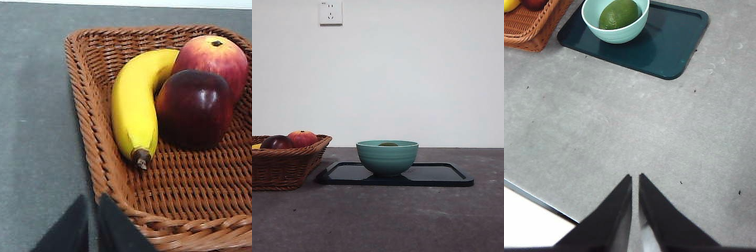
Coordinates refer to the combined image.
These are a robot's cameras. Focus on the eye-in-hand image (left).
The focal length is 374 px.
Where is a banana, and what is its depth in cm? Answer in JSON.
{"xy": [136, 102], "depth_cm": 32.7}
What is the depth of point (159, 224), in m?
0.201
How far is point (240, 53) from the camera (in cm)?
35.9
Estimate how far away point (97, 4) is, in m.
0.750
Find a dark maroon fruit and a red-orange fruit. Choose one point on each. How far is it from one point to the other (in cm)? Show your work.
Dark maroon fruit: pixel (194, 109), depth ≈ 30.7 cm
Red-orange fruit: pixel (211, 57), depth ≈ 34.7 cm
Offset across the image ≈ 5.5 cm
Depth offset = 34.7 - 30.7 = 4.0 cm
Distance = sqrt(offset across the image^2 + depth offset^2) = sqrt(5.5^2 + 4.0^2) = 6.8 cm
